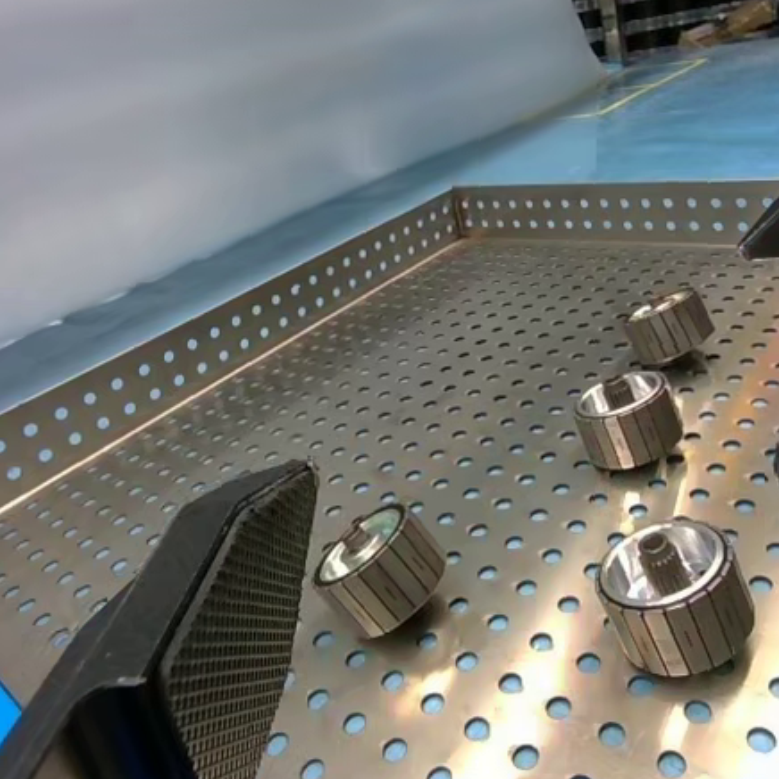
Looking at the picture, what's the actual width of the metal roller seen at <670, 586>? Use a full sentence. To fit around the metal roller seen at <670, 586>, the fingers should spread 1.4 inches.
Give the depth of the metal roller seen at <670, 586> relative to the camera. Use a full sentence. The camera sees the metal roller seen at <670, 586> at a depth of 7.1 inches.
